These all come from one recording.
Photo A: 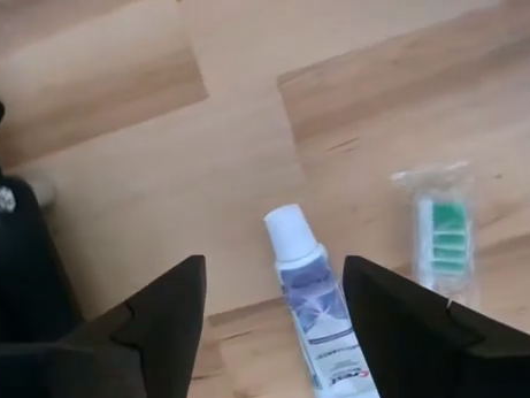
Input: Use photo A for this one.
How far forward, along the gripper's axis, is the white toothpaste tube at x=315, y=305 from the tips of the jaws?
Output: Roughly 3.6 cm.
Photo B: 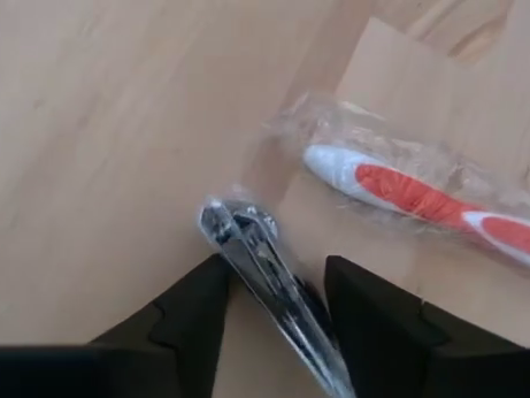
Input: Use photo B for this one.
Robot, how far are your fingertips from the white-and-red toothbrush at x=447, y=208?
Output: 5.1 cm, roughly.
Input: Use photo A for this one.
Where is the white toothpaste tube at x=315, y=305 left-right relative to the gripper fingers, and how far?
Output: Looks like 2.0 cm to the right.
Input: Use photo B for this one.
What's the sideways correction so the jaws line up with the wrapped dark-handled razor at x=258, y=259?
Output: 0.6 cm to the left to line up with the wrapped dark-handled razor at x=258, y=259.
